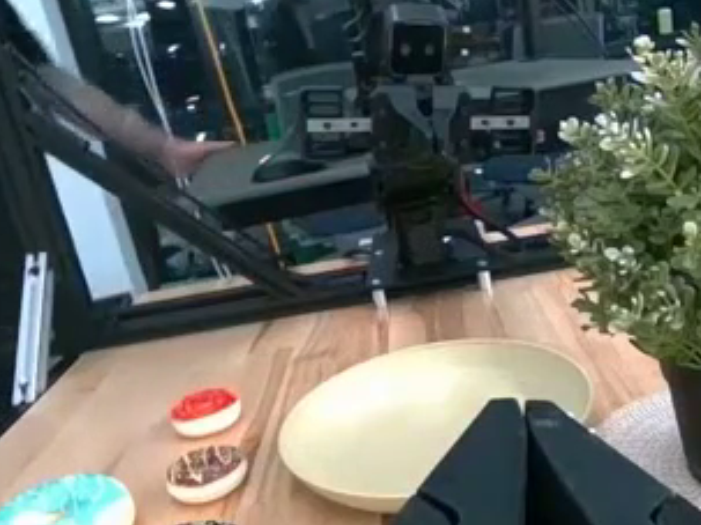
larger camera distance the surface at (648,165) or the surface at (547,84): the surface at (547,84)
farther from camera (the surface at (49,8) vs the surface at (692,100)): the surface at (49,8)
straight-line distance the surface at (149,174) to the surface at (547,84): 0.703 m
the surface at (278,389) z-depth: 0.622 m
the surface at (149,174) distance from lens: 0.832 m
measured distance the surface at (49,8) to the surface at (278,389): 3.692 m
